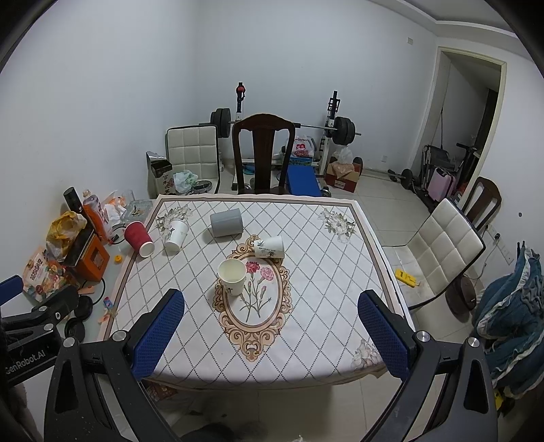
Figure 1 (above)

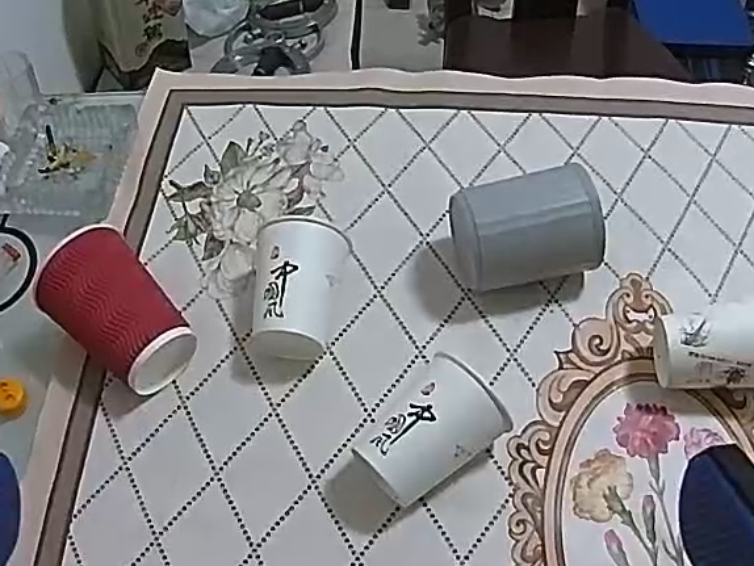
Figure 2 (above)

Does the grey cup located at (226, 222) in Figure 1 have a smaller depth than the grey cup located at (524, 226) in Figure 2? no
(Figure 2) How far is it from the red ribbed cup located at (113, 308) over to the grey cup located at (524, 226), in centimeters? 29.0 centimetres
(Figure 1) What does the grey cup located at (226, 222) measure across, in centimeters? 9.8 centimetres
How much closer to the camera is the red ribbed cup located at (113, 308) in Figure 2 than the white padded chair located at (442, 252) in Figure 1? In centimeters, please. 29.5 centimetres
